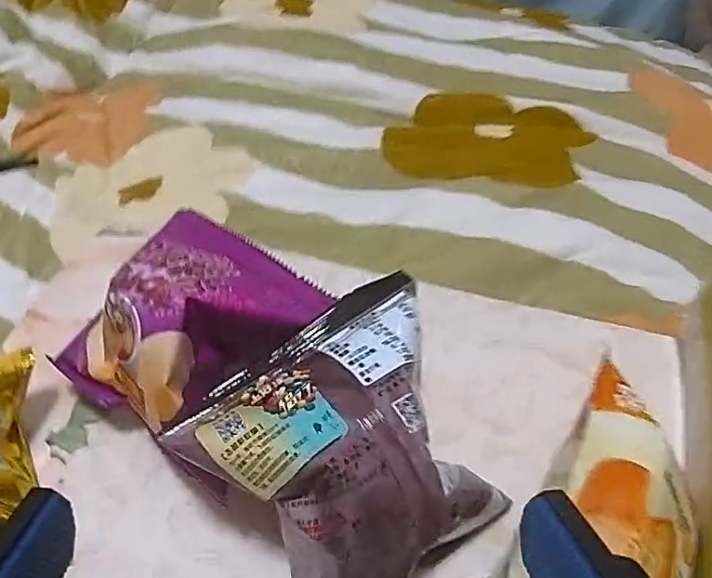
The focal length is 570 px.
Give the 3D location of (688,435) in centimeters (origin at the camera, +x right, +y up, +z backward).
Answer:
(17.8, -7.2, -25.9)

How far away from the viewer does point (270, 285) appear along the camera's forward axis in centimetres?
24.6

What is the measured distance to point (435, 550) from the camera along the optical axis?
0.234m

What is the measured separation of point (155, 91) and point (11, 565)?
2.934 feet

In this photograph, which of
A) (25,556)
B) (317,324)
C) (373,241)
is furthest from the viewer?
(373,241)

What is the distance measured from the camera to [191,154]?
2.384 feet

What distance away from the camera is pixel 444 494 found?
0.190m

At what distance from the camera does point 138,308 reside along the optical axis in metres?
0.217

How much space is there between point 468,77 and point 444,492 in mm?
746

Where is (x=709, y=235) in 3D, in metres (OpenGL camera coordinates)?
(0.455, 0.077, -0.630)

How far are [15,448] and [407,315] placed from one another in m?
0.208

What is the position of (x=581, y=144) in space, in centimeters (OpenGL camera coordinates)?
(30.5, 19.7, -71.2)

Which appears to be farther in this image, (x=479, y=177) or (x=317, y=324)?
(x=479, y=177)

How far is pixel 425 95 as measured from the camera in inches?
30.89

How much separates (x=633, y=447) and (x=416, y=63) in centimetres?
76.8

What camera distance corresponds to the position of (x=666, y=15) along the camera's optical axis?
45.30 inches

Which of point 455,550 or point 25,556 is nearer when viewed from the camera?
point 25,556

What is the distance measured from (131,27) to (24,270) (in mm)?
585

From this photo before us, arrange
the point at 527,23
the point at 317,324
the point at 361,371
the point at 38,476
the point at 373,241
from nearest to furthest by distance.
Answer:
1. the point at 361,371
2. the point at 317,324
3. the point at 38,476
4. the point at 373,241
5. the point at 527,23

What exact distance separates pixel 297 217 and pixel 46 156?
0.428m

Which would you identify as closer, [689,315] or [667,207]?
[689,315]

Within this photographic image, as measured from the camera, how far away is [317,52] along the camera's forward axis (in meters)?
0.847

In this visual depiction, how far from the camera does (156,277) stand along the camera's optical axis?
0.224 metres
